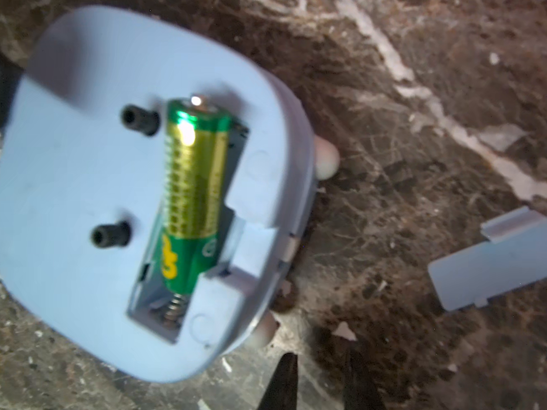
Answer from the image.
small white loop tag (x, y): can't see any small white loop tag
distance camera to the point at column 342, row 393: 0.103 m
loose light blue bay cover pixel: column 528, row 250
viewer distance to the point at column 320, row 324: 0.105 m
